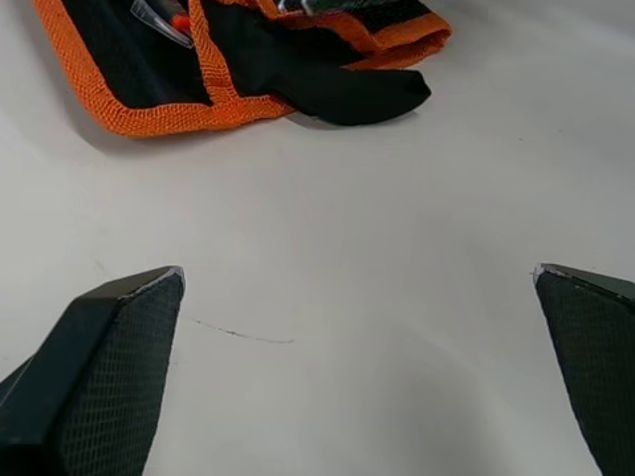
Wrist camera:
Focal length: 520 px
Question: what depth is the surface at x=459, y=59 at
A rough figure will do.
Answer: ~0.23m

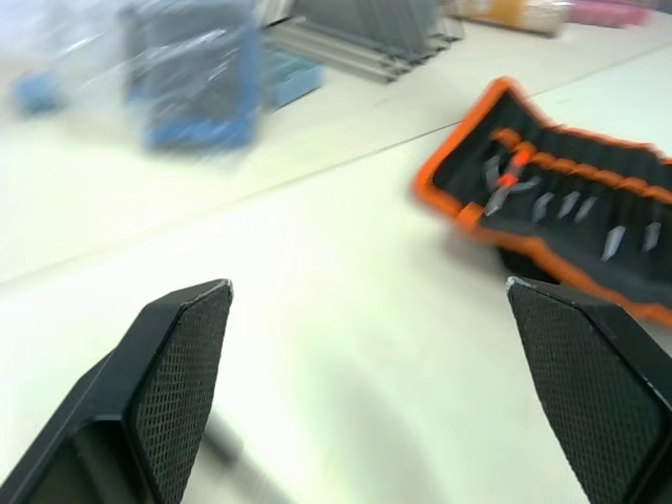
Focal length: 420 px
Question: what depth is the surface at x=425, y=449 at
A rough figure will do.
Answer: ~0.16m

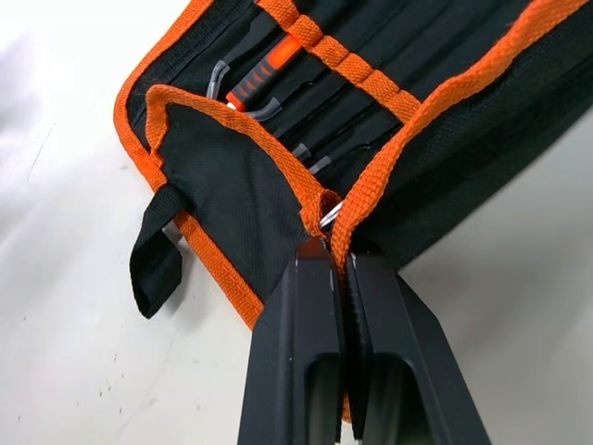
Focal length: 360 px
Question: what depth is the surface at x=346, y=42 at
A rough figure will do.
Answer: ~0.15m

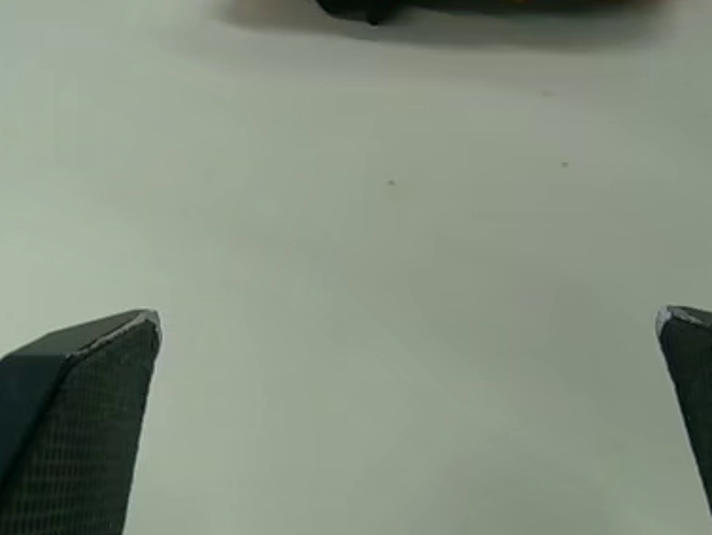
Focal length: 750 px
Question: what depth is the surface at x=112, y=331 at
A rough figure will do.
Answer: ~0.09m

